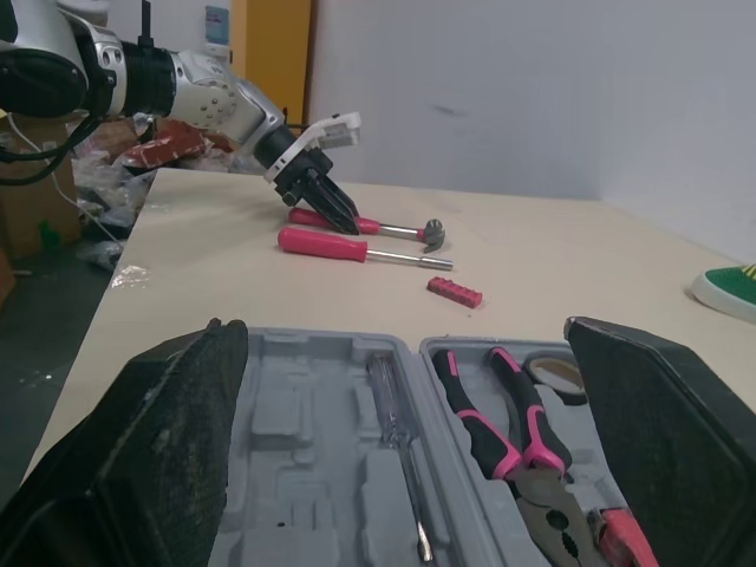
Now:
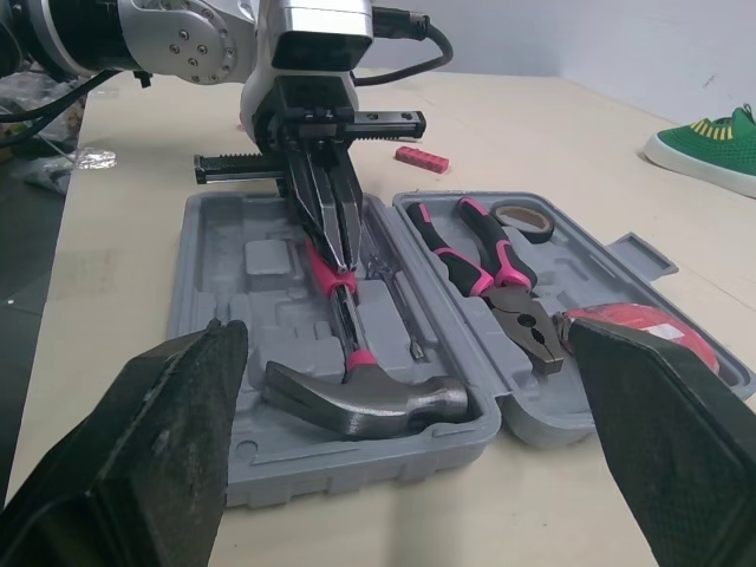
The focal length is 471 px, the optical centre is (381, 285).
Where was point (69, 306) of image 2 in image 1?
hidden
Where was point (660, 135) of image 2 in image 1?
[709, 275]
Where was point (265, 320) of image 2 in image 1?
[261, 492]
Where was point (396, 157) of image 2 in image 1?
[428, 288]
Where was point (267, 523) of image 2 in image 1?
out of view
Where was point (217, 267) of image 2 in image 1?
hidden
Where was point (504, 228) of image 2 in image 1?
[538, 387]
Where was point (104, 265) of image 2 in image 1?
hidden
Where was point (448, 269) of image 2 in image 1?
[471, 440]
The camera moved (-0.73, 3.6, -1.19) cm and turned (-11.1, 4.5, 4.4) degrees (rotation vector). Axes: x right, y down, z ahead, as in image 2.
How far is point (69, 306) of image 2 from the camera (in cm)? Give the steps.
Same point in image 1: hidden, so can't triangulate
Estimated depth ~ 22.4 cm
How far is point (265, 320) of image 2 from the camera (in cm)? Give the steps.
Same point in image 1: (261, 492)
Lens distortion: small
Corrected for the turn = (261, 492) rotated by (11.1, -4.5, -4.4) degrees = (242, 403)
Parallax in y = 403 - 320 = 83 px
Pixels from centre = 403 - 285 = 118 px
Depth = (focal length * move down - pixels from centre * move ahead) / parallax = (471 * 3.6 - 118 * (-1.19)) / 83 = (1695.6 - (-140.42)) / 83 = 1836.02 / 83 = 22.1 cm
